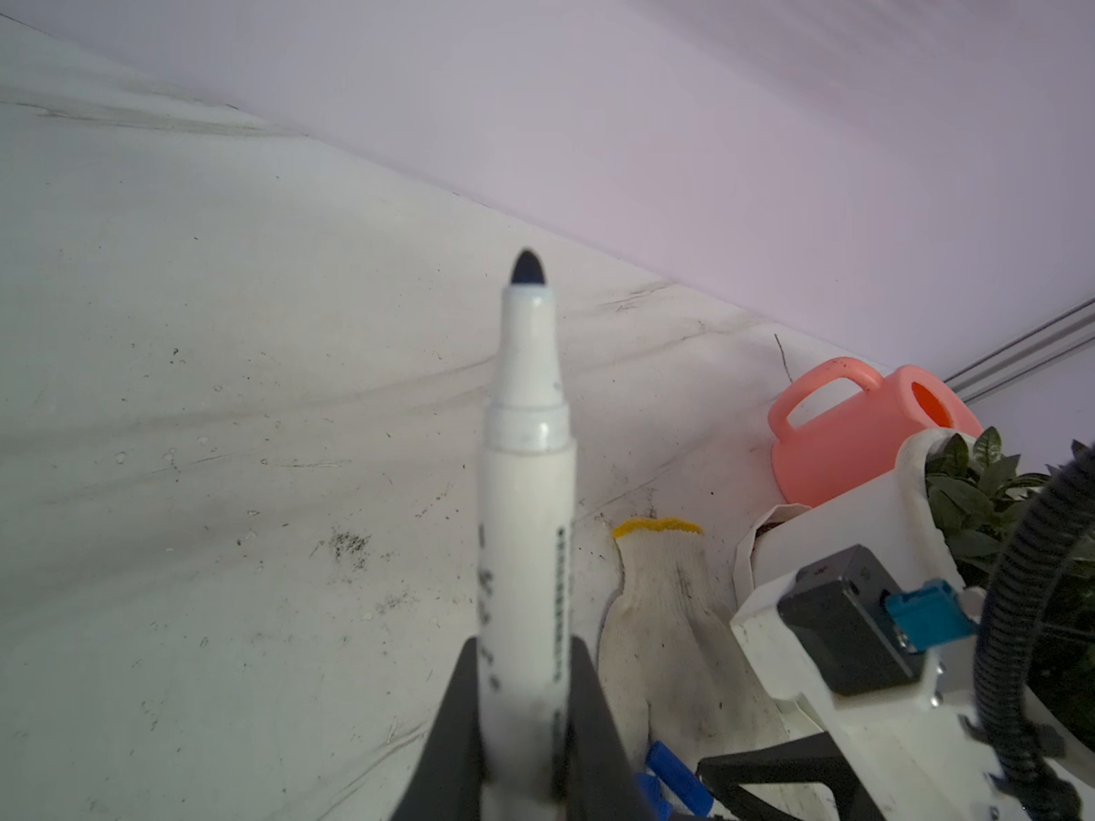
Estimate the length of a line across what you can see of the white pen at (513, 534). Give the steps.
Actual size ≈ 1.2 cm
Opposite edges: (479, 534), (571, 536)
Apparent size = sqrt((571 - 479)^2 + (536 - 534)^2) = 92 px
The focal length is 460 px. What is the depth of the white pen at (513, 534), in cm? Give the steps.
Distance from the camera = focal length * actual size / apparent size = 460 * 1.2 / 92 = 6.0 cm
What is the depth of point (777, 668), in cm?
15.7
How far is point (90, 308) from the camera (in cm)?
25.2
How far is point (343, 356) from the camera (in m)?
0.299
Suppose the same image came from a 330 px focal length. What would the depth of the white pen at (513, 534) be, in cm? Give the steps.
Distance from the camera = focal length * actual size / apparent size = 330 * 1.2 / 92 = 4.3 cm
